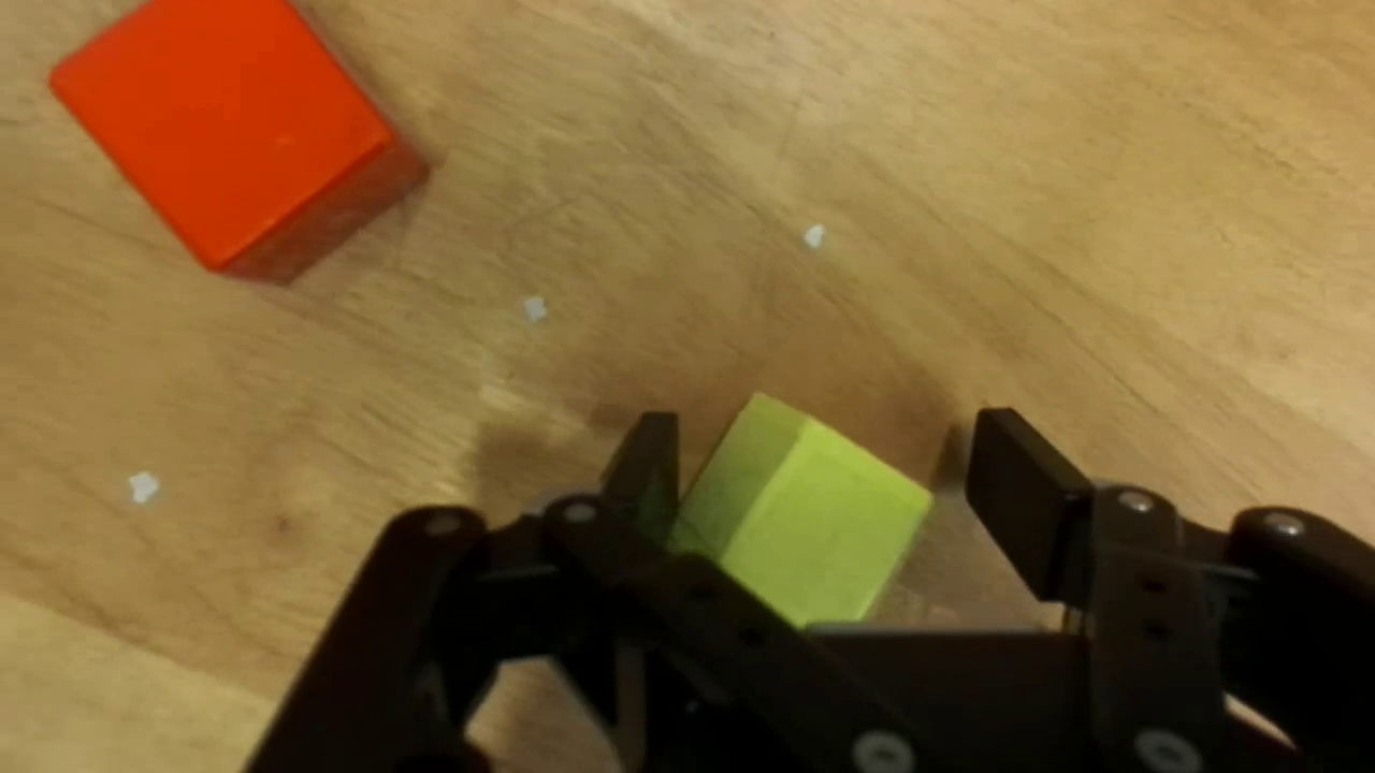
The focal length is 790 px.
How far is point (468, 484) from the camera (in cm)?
16.6
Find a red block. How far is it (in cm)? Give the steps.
Pixel: (216, 119)
Opposite edges: (149, 204), (327, 47)
Apparent size = √((327 − 149)² + (204 − 47)²) = 237 px
Actual size ≈ 4.0 cm
Distance = focal length × actual size / apparent size = 790 × 4.0 / 237 = 13.3 cm
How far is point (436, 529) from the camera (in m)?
0.112
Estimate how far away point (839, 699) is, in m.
0.073
